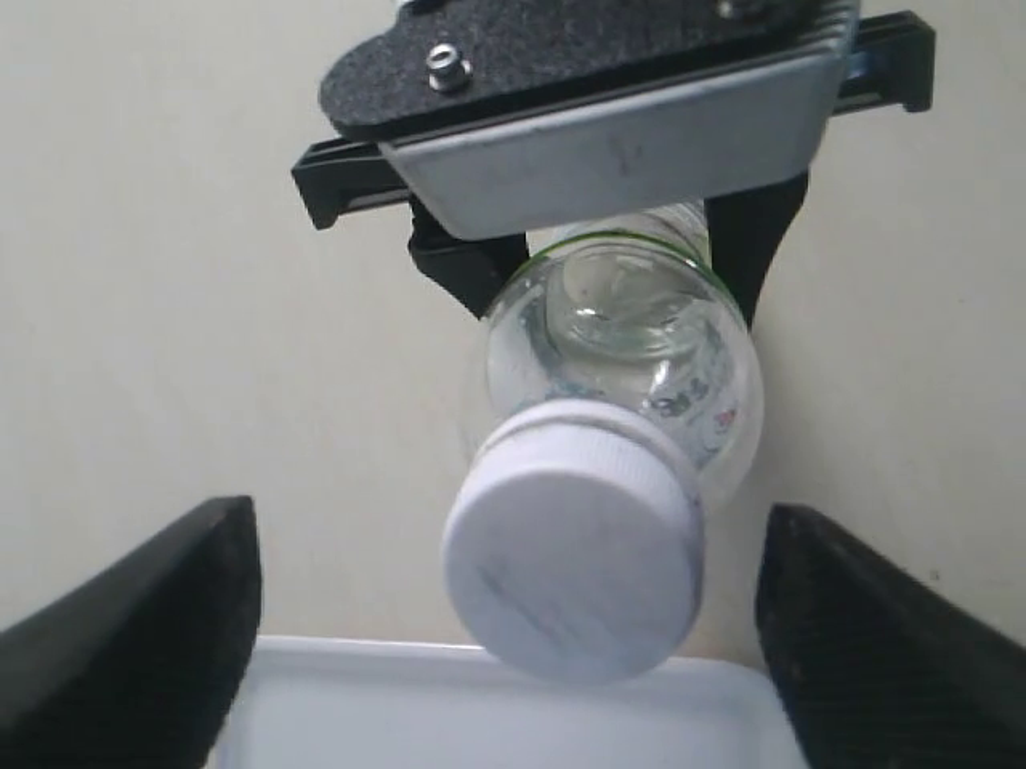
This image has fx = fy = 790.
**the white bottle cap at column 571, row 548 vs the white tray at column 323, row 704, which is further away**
white tray

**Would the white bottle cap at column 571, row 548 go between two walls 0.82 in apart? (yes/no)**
no

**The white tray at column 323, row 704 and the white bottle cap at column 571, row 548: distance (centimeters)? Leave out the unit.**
32.9

